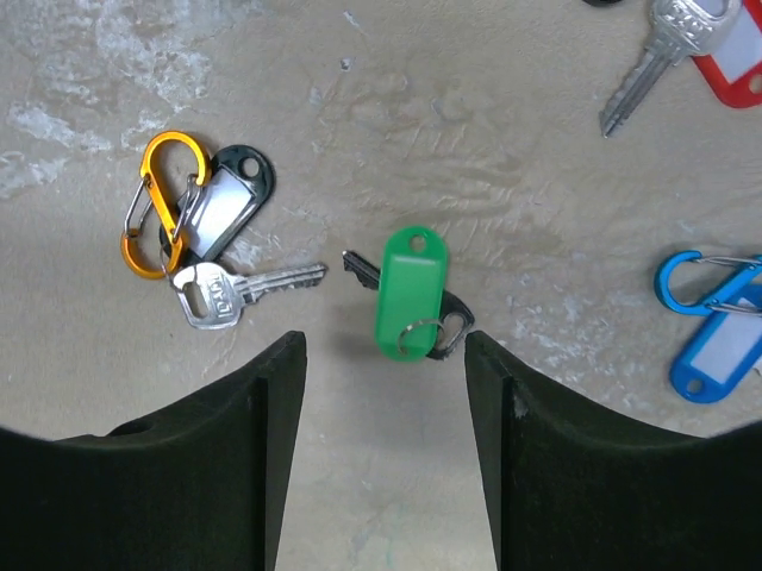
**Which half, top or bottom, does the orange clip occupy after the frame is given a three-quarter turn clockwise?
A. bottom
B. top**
A

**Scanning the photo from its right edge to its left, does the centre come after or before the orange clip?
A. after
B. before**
B

